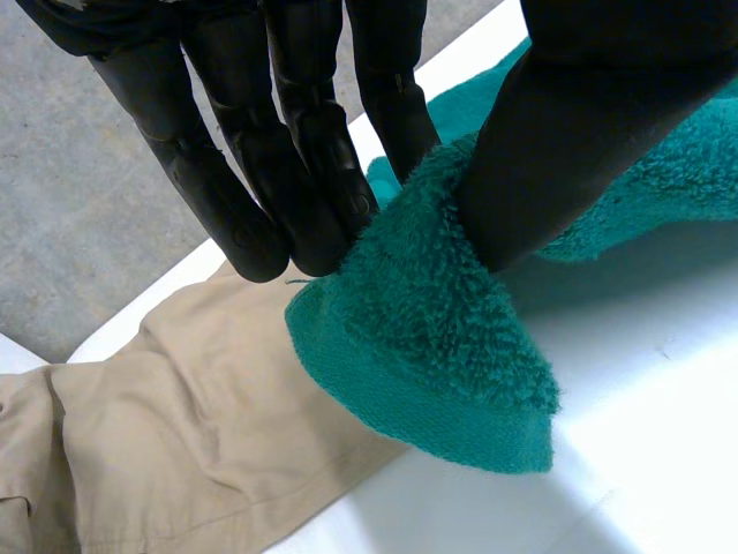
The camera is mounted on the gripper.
**Estimate the distance between the camera and the spot at x=4, y=167.**
Roughly 18.9 inches

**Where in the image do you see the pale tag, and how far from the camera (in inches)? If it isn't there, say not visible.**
not visible

**Estimate how far from the lens the beige cloth located at x=174, y=428 is. If it isn't there, say not visible.**
Roughly 11.0 inches

**How far off is the spot at x=45, y=182 from the spot at x=132, y=290?**
Roughly 6.2 inches

